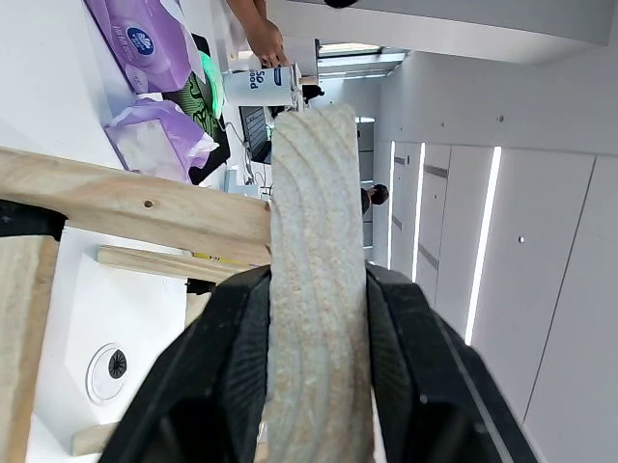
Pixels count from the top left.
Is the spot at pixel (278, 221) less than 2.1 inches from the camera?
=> No.
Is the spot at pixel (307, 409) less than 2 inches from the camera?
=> No.
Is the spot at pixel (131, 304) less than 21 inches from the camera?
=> Yes.
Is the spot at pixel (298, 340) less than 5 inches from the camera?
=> Yes.
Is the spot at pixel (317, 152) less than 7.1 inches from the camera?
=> Yes.
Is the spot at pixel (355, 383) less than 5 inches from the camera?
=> Yes.
